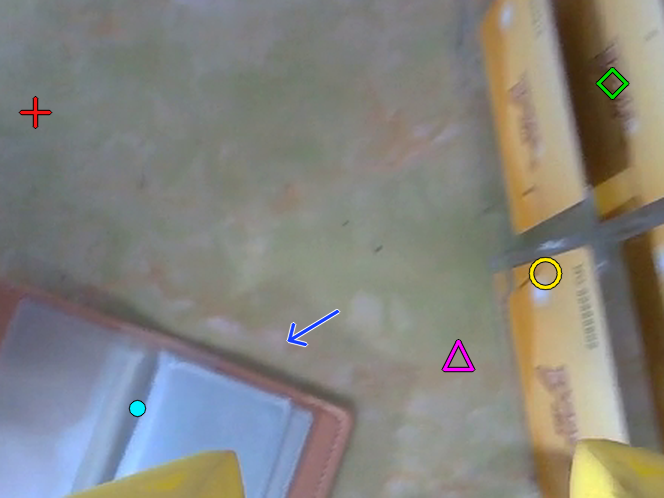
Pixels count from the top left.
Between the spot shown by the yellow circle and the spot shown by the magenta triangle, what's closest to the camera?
The spot shown by the yellow circle.
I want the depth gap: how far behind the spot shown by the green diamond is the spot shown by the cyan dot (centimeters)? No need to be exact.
7 cm.
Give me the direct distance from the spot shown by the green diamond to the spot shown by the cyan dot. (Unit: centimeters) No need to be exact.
21 cm.
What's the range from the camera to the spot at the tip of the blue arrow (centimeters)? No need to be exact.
23 cm.
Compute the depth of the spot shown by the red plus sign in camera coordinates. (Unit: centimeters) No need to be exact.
28 cm.
